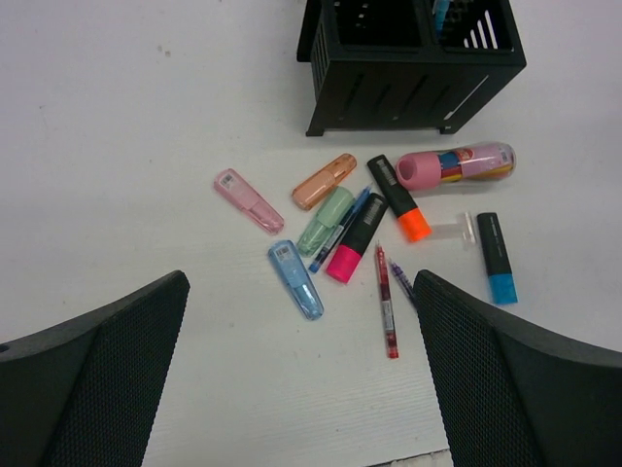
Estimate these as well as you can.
depth of the spot at pixel (206, 356)
No need to be exact.
Answer:
It's roughly 36 cm from the lens.
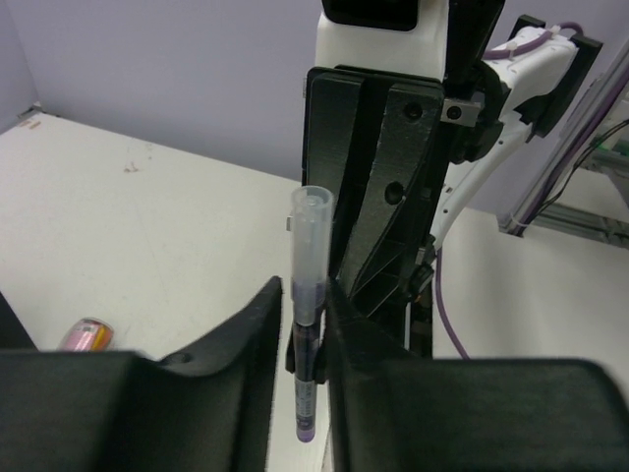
depth of the spot at pixel (244, 80)
No need to be exact.
Answer:
It's roughly 70 cm from the lens.
